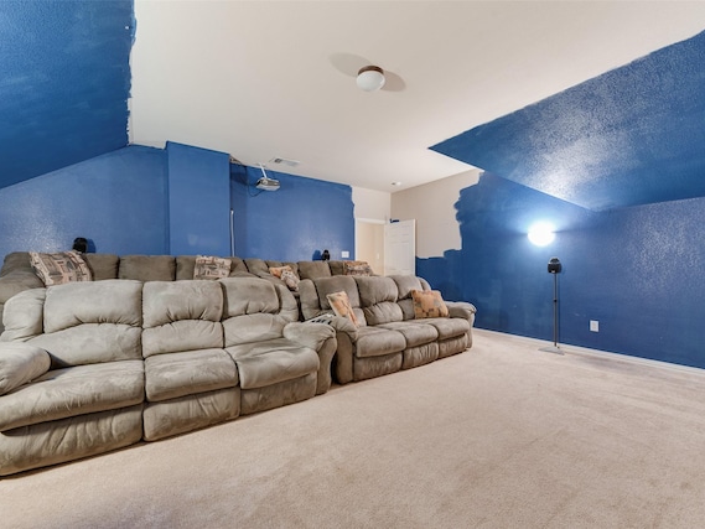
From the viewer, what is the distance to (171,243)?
160 inches

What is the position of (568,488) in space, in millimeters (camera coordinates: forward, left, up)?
(1448, -1010, -1050)

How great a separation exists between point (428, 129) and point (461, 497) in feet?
11.2

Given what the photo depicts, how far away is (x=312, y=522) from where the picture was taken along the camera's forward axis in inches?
49.3

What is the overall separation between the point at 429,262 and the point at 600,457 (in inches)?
172

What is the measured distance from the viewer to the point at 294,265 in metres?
4.87

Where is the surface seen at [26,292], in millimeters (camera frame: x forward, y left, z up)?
(2125, 2285, -198)

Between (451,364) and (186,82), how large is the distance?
146 inches

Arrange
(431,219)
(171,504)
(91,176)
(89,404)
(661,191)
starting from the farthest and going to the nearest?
1. (431,219)
2. (91,176)
3. (661,191)
4. (89,404)
5. (171,504)

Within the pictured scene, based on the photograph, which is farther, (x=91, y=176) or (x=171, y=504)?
(x=91, y=176)

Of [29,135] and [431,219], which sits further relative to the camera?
[431,219]

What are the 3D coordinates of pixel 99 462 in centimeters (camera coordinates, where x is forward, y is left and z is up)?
(161, 134, -105)

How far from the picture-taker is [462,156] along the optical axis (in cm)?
425

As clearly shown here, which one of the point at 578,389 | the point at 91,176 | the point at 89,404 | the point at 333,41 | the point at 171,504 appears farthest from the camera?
the point at 91,176

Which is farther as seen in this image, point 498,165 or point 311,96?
point 498,165

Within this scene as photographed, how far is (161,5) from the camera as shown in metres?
1.82

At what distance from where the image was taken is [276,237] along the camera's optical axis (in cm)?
536

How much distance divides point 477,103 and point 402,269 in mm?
3771

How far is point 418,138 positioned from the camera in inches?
150

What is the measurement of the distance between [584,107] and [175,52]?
11.0 ft

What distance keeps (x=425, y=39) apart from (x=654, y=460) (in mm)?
2853

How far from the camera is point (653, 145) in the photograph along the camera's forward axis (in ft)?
8.88

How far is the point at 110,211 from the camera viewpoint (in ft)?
13.0
